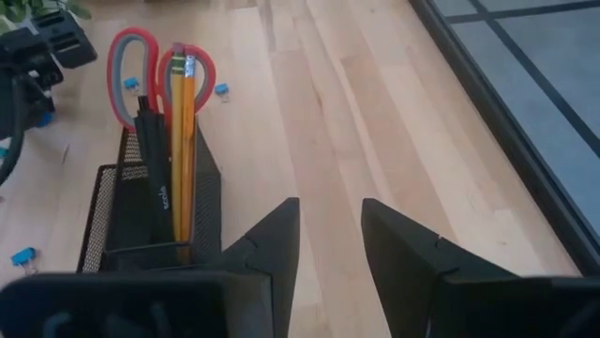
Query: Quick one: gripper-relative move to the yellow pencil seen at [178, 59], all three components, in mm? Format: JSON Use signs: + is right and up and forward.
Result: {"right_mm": -92, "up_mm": 52, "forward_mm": 123}
